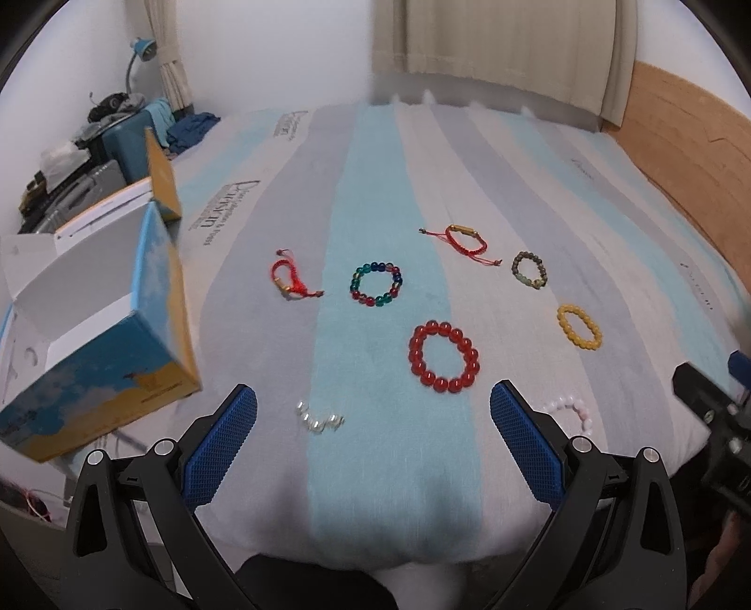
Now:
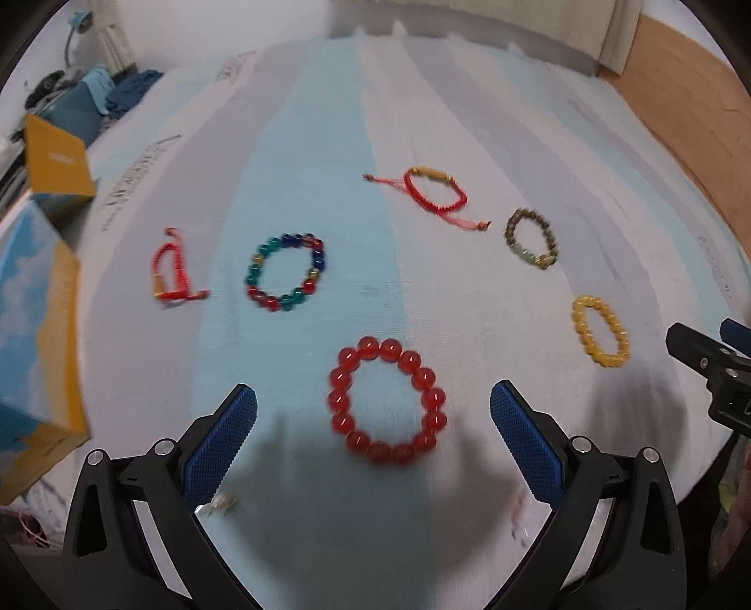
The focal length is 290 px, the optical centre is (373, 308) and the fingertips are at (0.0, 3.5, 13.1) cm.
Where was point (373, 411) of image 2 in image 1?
[436, 361]
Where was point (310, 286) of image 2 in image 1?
[394, 293]
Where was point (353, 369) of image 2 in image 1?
[423, 339]
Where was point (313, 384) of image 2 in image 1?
[399, 346]
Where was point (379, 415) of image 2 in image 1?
[439, 363]
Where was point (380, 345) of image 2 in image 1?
[439, 325]
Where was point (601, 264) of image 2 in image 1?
[581, 286]
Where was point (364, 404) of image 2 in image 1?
[430, 357]
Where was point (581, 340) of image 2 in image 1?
[563, 330]
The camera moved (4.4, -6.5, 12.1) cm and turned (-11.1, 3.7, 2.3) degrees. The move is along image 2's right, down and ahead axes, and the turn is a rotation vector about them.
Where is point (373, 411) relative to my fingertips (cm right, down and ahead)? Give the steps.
In image 1: (436, 361)
Lens distortion: small
Without the rotation = (436, 361) rotated by (11.1, -3.7, -2.3) degrees = (417, 302)
Disparity in y = 302 - 411 = -109 px
Pixels from centre = 302 - 308 = -6 px
Depth = (focal length * move down - pixels from centre * move ahead) / disparity = (290 * (-6.5) - (-6) * 12.1) / (-109) = (-1885 - (-72.6)) / (-109) = -1812.4 / (-109) = 16.6 cm
Right of the camera ~ 0.0 cm
Down from the camera ~ 6.2 cm
Offset = (right, down, depth) - fingertips = (0.0, 6.2, 16.6) - (0.0, 3.5, 13.1) = (0.0, 2.7, 3.5) cm
Between the fingers? no
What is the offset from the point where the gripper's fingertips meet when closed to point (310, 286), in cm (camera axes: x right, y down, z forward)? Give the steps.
In image 1: (394, 293)
Lens distortion: small
Without the rotation = (394, 293) rotated by (11.1, -3.7, -2.3) degrees = (374, 235)
Disparity in x = 374 - 310 = 64 px
Pixels from centre = 374 - 373 = 1 px
Depth = (focal length * move right - pixels from centre * move ahead) / disparity = (290 * 4.4 - 1 * 12.1) / 64 = (1276 - 12.1) / 64 = 1263.9 / 64 = 19.7 cm
Right of the camera = (x - centre x) * depth / focal length = (310 - 373) * 19.7 / 290 = -4.3 cm
Down from the camera = (y - centre y) * depth / focal length = (286 - 308) * 19.7 / 290 = -1.5 cm
Offset = (right, down, depth) - fingertips = (-4.3, -1.5, 19.7) - (0.0, 3.5, 13.1) = (-4.3, -5.0, 6.6) cm
Between the fingers? no
